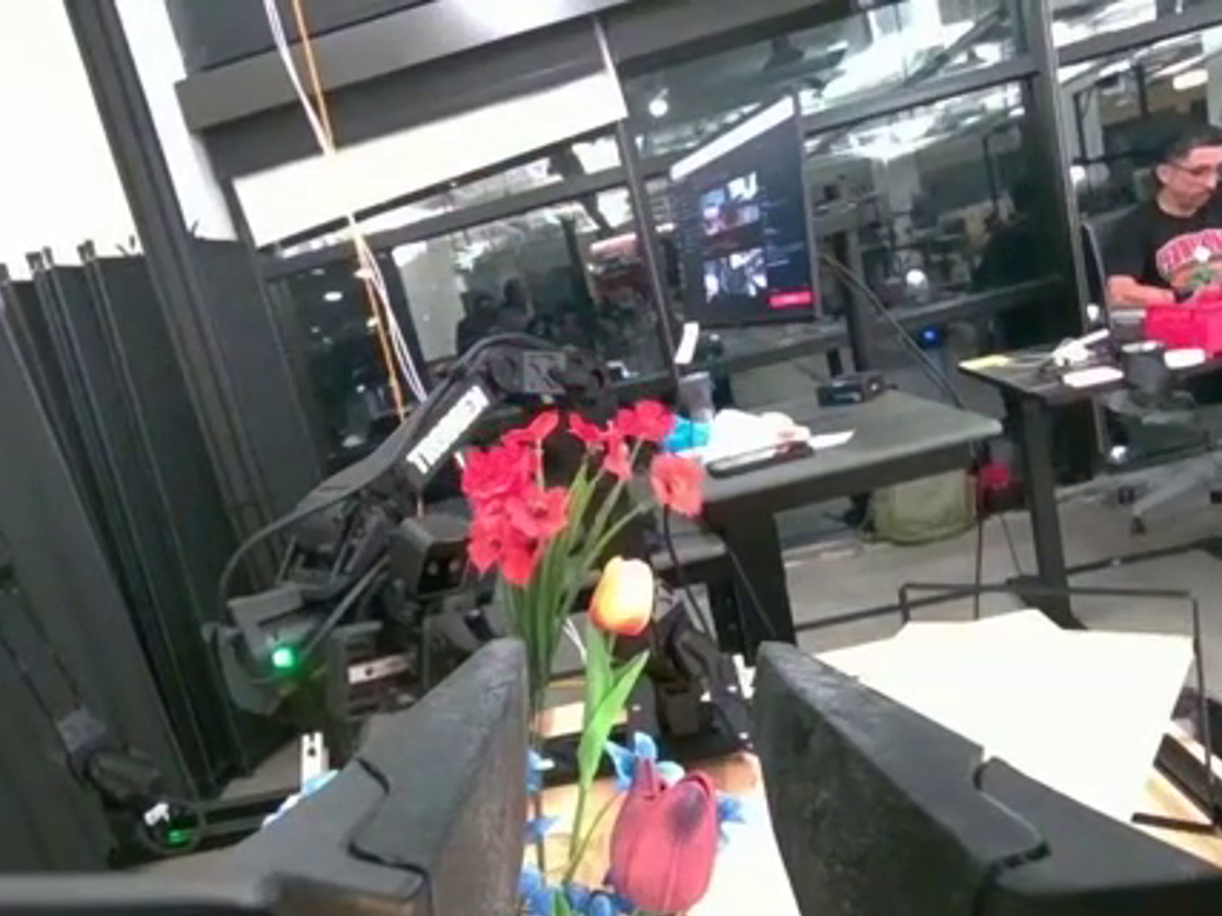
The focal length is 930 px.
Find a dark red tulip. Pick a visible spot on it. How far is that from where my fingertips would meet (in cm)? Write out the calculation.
Where the fingertips would meet: pixel (657, 672), depth: about 10.9 cm
Dark red tulip: pixel (668, 828), depth: about 30.3 cm
Forward = object depth - fingertip depth = 30.3 - 10.9 = 19.4 cm
Right of the fingertips: about 2.2 cm
Down from the fingertips: about 8.4 cm
Straight-line distance = sqrt(forward^2 + right^2 + down^2) = sqrt(19.4^2 + 2.2^2 + 8.4^2) = 21.3 cm
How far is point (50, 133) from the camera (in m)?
2.907
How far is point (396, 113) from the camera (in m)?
3.463
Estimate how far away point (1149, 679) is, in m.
0.583
